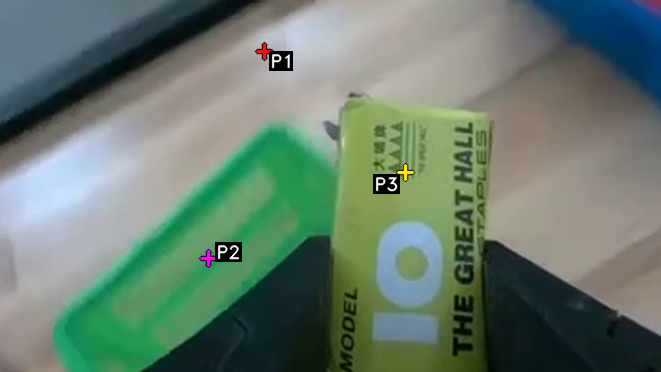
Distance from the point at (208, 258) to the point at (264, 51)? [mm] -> Straight-line distance, the point at (264, 51) to the point at (208, 258): 143 mm.
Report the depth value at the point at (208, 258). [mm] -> The camera is separated from the point at (208, 258) by 241 mm.
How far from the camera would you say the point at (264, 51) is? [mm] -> From the viewpoint of this photo, the point at (264, 51) is 337 mm away.
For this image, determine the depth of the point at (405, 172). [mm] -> The distance between the lens and the point at (405, 172) is 104 mm.
